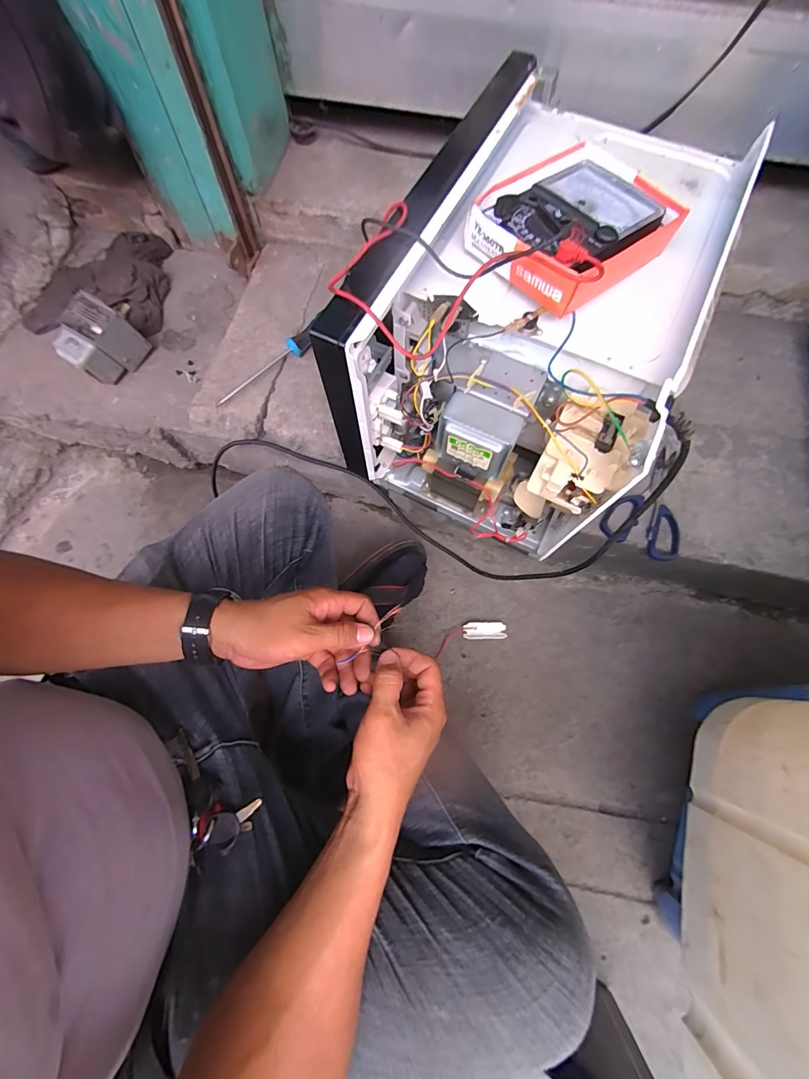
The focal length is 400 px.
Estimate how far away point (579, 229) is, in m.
0.338
